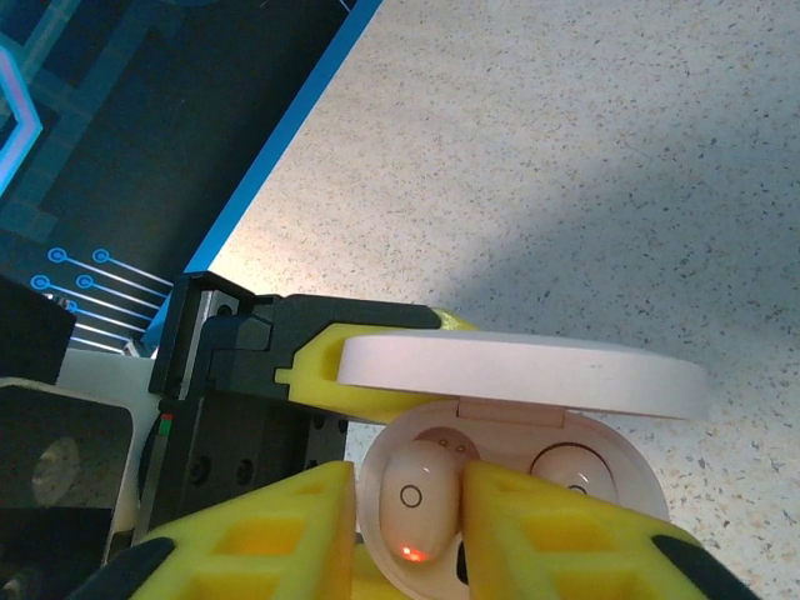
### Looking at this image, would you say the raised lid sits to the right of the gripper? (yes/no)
yes

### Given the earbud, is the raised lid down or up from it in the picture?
up

